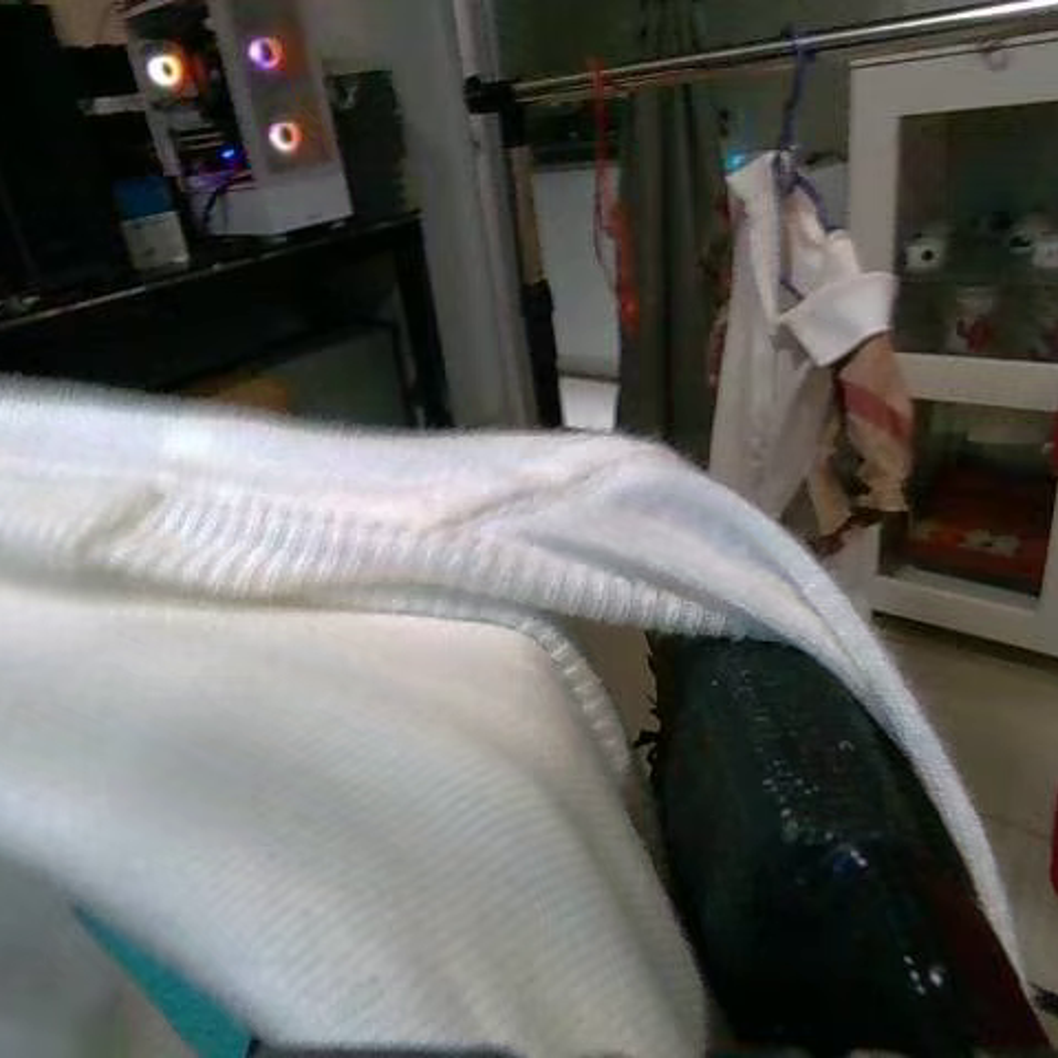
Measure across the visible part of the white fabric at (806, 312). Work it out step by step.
True span: about 21.6 cm
Edge pixels: (793, 494), (814, 208)
Span in pixels = sqrt((814 - 793)^2 + (494 - 208)^2) = 287 px
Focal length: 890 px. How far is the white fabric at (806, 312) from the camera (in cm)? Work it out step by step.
Distance from the camera = focal length * true span / span in pixels = 890 * 21.6 / 287 = 67.0 cm
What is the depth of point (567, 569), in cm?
7.1
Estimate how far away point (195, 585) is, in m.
0.071
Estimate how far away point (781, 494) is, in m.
0.666
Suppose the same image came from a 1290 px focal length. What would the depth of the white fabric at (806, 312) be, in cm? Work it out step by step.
Distance from the camera = focal length * true span / span in pixels = 1290 * 21.6 / 287 = 97.1 cm
